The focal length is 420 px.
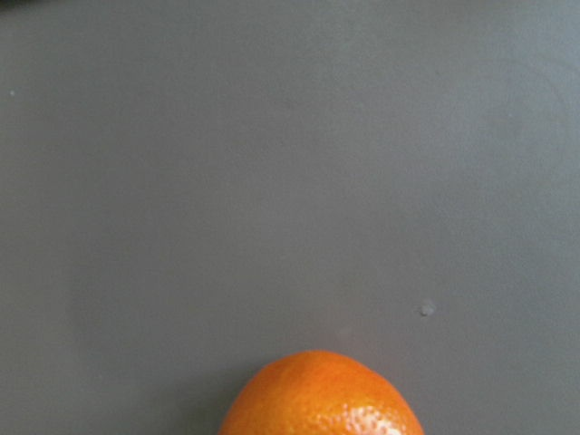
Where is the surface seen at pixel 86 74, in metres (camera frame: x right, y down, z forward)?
(-0.093, -0.064, 0.189)

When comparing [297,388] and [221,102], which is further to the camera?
[221,102]

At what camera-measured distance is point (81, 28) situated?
19.1 centimetres

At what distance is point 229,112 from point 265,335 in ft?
0.322

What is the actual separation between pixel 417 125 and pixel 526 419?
5.11 inches

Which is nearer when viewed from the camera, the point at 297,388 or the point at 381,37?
the point at 297,388

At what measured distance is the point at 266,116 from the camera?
0.185 m

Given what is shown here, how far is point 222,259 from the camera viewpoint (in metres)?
0.180

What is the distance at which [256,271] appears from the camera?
17.9 cm

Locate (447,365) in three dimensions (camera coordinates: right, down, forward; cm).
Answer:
(6.5, 6.2, 17.3)

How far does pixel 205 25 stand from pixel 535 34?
147 millimetres

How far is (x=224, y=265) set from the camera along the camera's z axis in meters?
0.180

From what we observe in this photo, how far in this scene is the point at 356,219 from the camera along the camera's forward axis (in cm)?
18.0

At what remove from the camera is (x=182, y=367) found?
0.579 ft

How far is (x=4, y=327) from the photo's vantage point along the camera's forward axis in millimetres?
180

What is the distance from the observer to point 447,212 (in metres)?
0.179

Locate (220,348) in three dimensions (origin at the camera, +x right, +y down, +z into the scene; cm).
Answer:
(-3.0, 5.6, 17.7)

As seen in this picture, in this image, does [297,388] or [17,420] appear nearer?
[297,388]

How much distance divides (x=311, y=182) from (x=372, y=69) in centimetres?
5.7

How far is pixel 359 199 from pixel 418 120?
43 mm

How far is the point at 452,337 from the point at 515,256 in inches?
1.70
